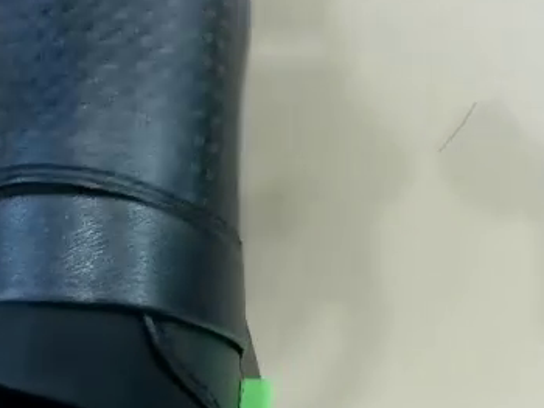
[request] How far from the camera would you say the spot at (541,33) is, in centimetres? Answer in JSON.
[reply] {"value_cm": 22.6}
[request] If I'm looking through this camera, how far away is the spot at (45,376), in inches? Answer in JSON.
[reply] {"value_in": 3.7}
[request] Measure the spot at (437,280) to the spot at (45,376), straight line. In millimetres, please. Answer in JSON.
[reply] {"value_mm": 197}
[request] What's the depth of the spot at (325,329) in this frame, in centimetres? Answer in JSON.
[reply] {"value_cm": 24.9}
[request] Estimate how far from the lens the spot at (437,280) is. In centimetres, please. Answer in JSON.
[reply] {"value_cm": 25.2}
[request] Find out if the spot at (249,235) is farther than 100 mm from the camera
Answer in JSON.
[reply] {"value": true}
